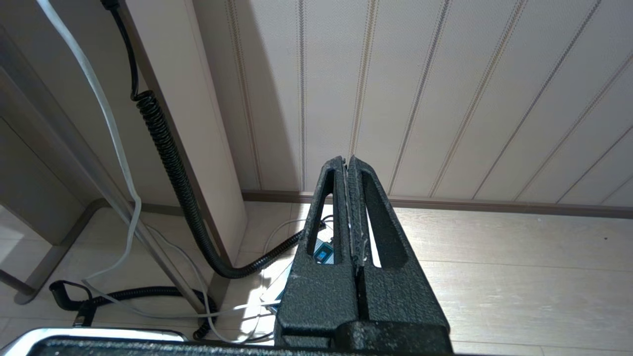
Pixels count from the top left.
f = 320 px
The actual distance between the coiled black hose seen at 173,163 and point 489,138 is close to 63.6 centimeters.
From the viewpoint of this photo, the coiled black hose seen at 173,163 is 44.8 centimeters away.
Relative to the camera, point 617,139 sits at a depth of 66.1 centimeters.
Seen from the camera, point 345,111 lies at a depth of 69.1 centimeters.
